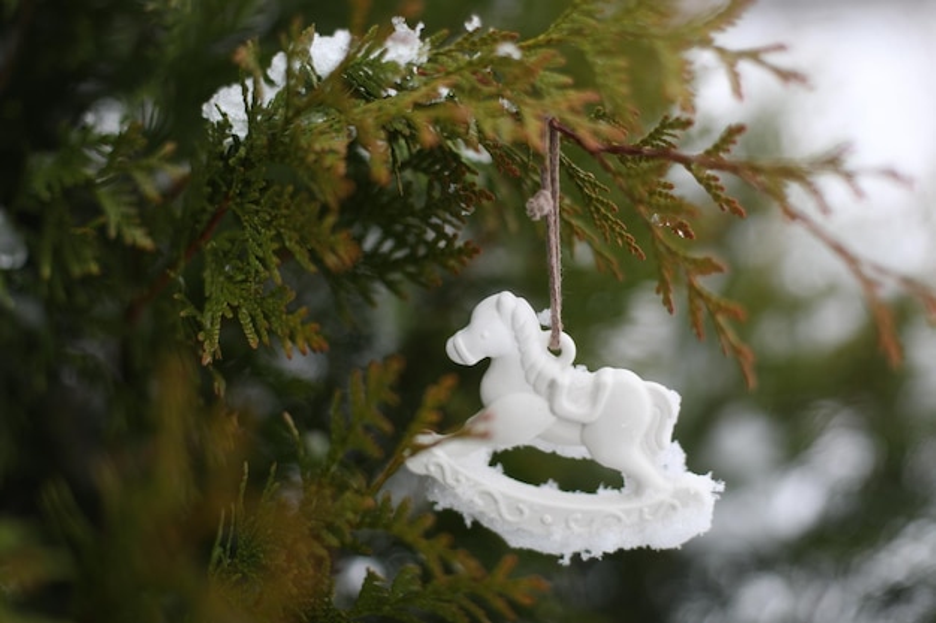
> Please estimate how far the christmas tree ornament at [562, 428] lies from the thuja branch at [772, 190]. Give it in cm.
8.0 cm
> Roughly how far is the curved rocker base at [568, 508] from point [577, 290] in the actual scene? Give it in cm.
12.6 cm
> how far away is point [325, 12] from point [256, 217]
Give it in cm.
13.6 cm
